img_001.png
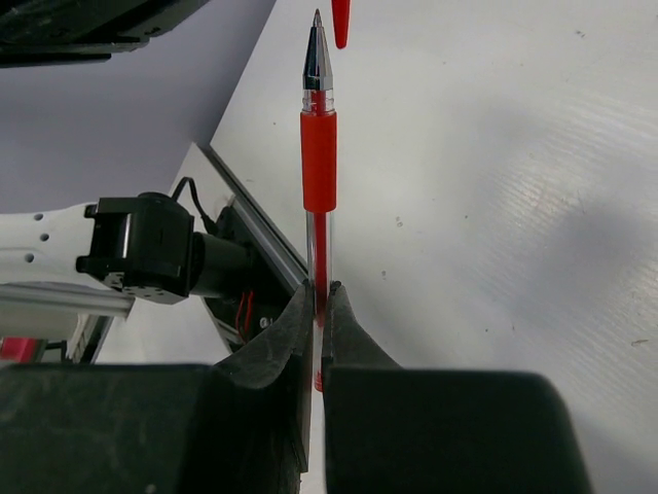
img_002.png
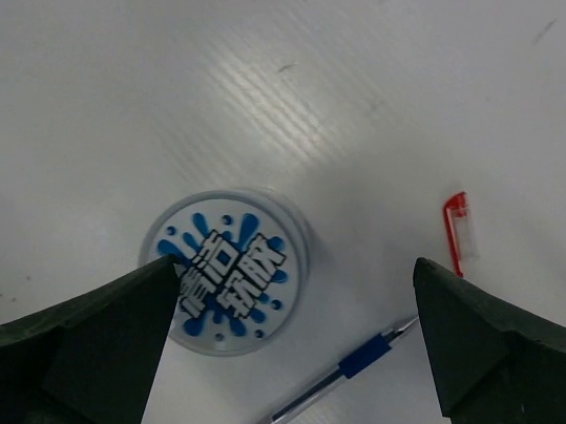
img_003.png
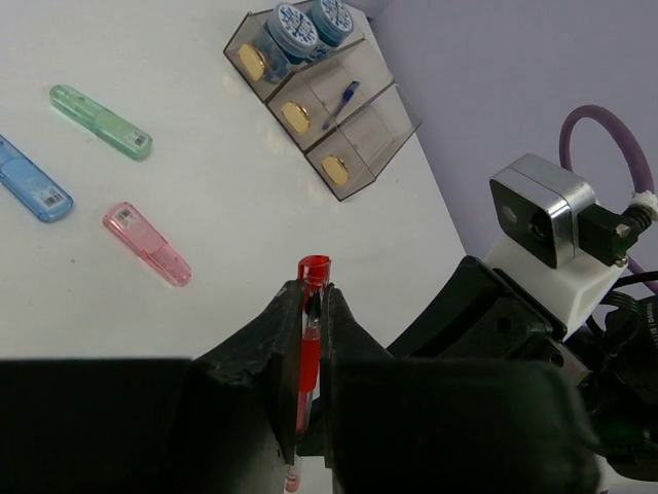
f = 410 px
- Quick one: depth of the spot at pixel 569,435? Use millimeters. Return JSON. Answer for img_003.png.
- {"result_mm": 32}
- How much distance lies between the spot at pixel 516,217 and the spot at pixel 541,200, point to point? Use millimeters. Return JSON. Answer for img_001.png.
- {"result_mm": 17}
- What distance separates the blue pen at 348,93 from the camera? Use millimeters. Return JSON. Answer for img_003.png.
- {"result_mm": 628}
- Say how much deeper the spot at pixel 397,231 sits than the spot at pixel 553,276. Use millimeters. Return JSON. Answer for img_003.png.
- {"result_mm": 416}
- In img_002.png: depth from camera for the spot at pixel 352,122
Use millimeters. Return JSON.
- {"result_mm": 212}
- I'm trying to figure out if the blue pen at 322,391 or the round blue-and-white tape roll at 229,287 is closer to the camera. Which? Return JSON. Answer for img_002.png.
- {"result": "round blue-and-white tape roll"}
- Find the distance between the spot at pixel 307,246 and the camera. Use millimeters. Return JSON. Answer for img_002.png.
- {"result_mm": 219}
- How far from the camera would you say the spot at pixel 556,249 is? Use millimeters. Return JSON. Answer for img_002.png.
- {"result_mm": 208}
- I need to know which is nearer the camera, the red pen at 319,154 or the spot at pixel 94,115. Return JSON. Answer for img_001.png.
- {"result": "red pen at 319,154"}
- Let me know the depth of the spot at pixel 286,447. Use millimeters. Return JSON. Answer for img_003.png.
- {"result_mm": 83}
